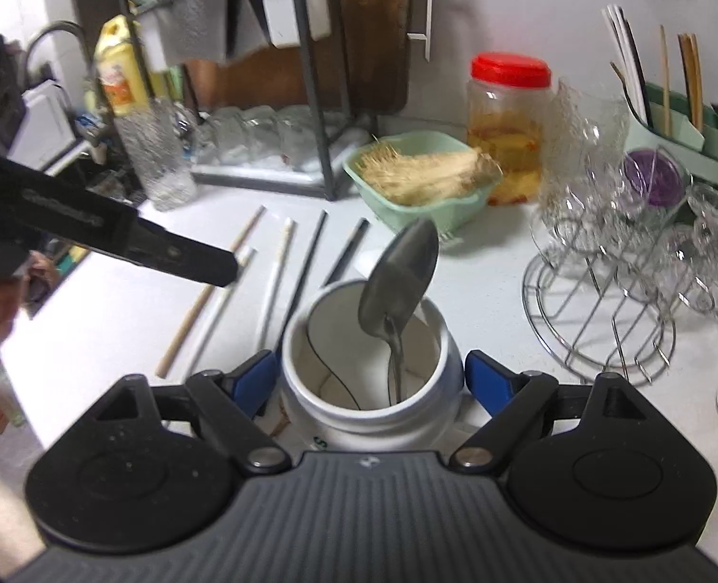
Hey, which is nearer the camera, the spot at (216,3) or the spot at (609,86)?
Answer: The spot at (216,3).
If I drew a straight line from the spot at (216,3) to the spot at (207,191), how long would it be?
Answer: 10.8 in.
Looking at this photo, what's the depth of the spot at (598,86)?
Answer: 14.0 in.
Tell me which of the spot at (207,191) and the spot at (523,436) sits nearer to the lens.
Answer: The spot at (523,436).
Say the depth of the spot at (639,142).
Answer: 9.5 in.
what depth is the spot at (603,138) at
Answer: 10.0 in.
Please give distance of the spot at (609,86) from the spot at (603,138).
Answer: 8.2 in.
